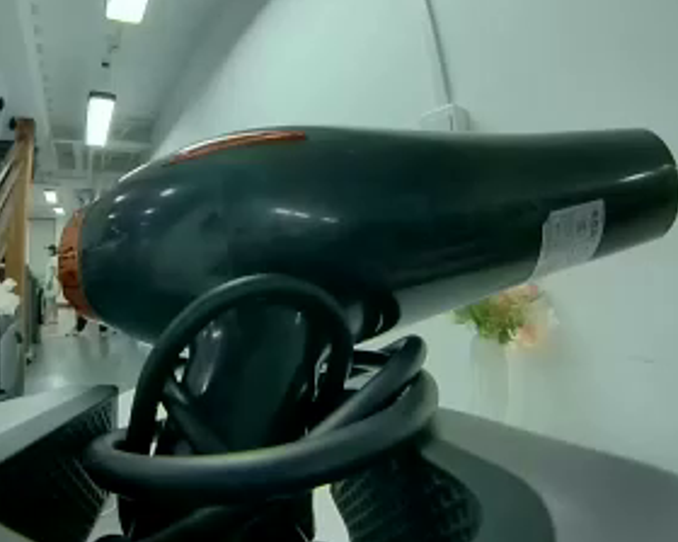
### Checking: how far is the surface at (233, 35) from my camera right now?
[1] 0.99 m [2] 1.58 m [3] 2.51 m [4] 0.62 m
2

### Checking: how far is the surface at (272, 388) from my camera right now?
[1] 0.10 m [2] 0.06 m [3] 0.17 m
1

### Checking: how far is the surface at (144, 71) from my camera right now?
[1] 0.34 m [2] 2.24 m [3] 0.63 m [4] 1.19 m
2

